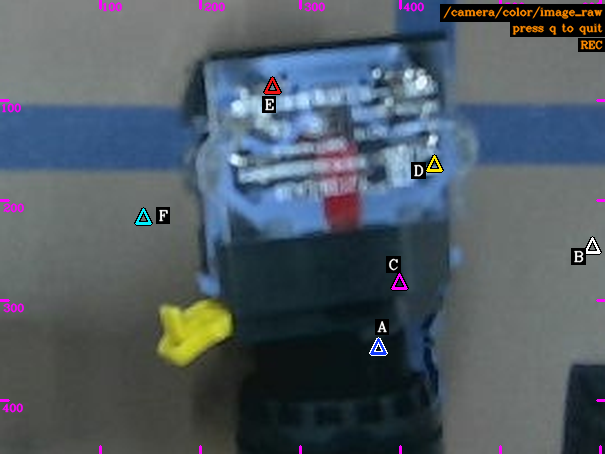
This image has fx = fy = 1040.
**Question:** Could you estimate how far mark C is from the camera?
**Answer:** approximately 0.142 metres

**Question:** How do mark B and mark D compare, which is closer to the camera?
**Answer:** mark D

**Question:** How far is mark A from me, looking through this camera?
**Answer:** approximately 0.146 metres

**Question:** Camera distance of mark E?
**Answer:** approximately 0.135 metres

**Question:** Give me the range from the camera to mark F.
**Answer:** approximately 0.162 metres

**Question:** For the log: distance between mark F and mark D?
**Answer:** approximately 0.048 metres

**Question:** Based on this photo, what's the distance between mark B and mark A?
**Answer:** approximately 0.051 metres

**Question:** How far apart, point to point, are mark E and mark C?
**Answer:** approximately 0.031 metres

